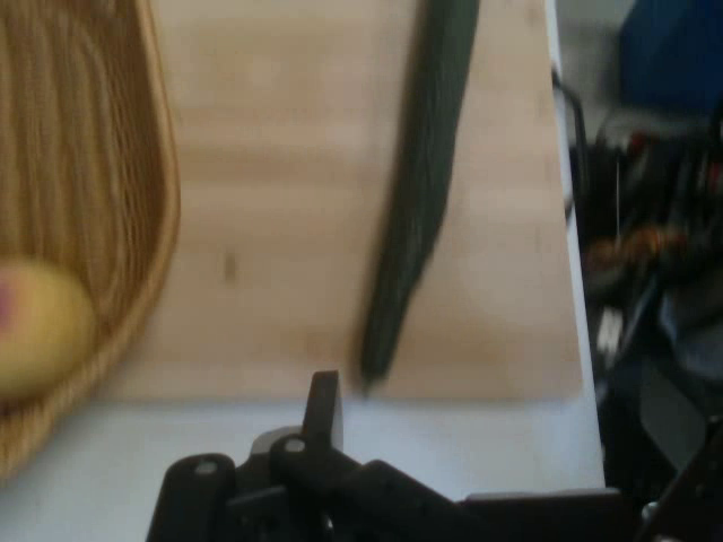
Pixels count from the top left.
Input: the depth at the point at (488, 463)?
Output: 42.7 cm
Input: What's the range from the camera to the point at (25, 97)?
Output: 46.6 cm
Input: How far from the point at (62, 188) is the point at (440, 344)?
Output: 26.8 cm
